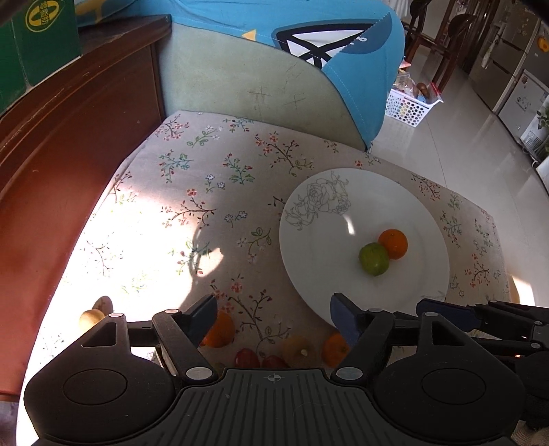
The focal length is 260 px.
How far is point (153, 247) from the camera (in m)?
0.239
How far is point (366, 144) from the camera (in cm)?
34.5
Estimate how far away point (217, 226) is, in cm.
26.0
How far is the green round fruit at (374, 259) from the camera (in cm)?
24.5
